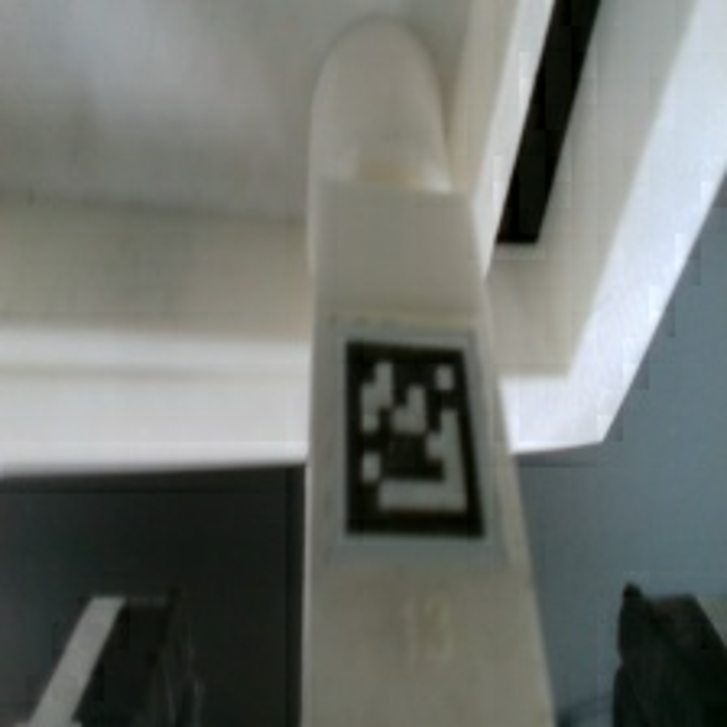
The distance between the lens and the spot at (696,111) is 10.5 centimeters.
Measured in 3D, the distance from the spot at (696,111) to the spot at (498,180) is 4.0 centimeters.
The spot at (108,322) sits 12.4 centimeters from the camera.
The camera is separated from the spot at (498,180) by 11.0 centimeters.
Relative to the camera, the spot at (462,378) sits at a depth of 8.5 centimeters.
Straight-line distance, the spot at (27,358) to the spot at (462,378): 10.6 centimeters.
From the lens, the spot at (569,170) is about 14.0 centimeters away.
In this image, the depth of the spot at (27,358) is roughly 12.5 centimeters.
